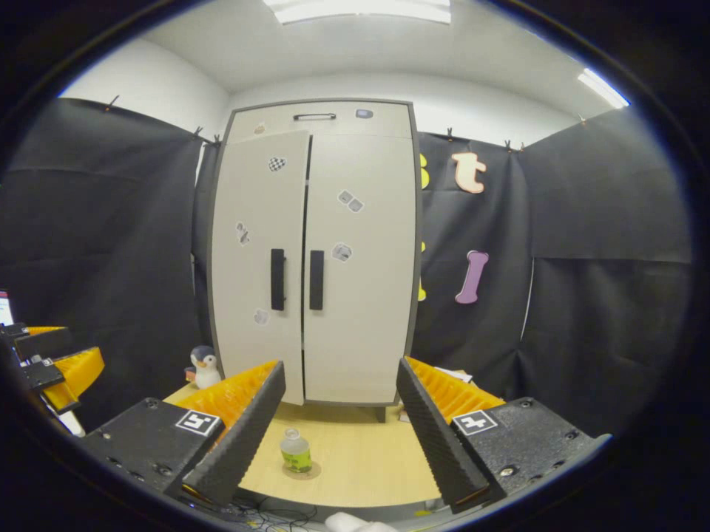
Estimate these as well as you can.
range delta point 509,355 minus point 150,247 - 23.9 cm
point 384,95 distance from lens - 106.4 cm
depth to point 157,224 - 82.4 cm
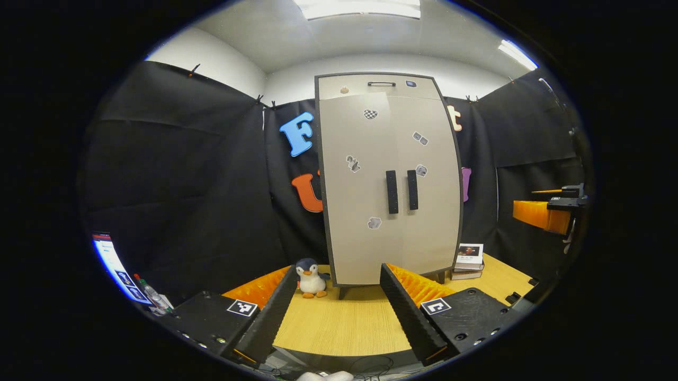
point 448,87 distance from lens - 103.8 cm
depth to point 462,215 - 50.9 cm
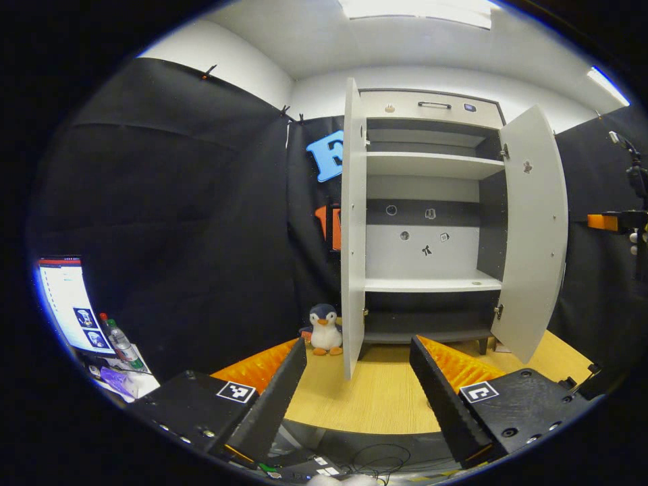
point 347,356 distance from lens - 40.0 cm
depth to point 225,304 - 88.1 cm
